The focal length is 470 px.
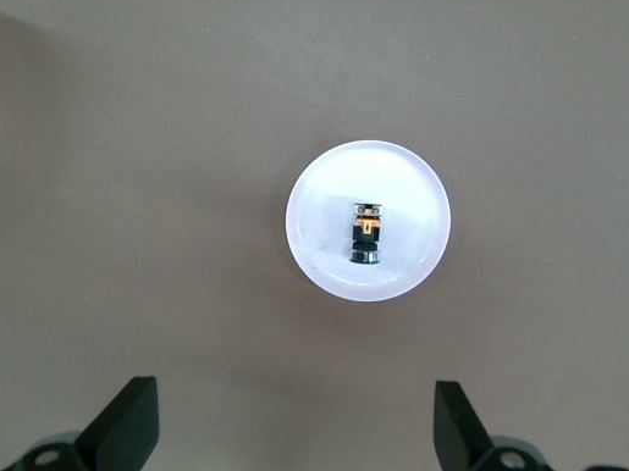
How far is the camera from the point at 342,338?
0.580 meters

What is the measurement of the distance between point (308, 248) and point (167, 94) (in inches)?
9.19

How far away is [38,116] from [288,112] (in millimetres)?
284

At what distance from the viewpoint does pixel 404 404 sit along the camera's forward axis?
0.594 metres

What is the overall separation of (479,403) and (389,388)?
115 mm

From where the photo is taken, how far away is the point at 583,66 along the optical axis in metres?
0.496

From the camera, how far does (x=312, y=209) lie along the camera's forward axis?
54.1cm

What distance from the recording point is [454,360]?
579mm

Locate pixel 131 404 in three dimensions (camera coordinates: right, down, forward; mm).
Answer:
(-51, 47, 134)

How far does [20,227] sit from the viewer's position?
569 millimetres

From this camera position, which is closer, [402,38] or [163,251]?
[402,38]

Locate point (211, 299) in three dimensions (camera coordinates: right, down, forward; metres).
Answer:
(-0.123, 0.077, 0.576)

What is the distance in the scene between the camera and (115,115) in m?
0.534

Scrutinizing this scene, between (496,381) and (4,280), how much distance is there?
24.21 inches

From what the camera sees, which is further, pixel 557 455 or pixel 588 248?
pixel 557 455

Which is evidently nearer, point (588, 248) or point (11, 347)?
point (588, 248)

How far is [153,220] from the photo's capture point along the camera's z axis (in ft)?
1.832
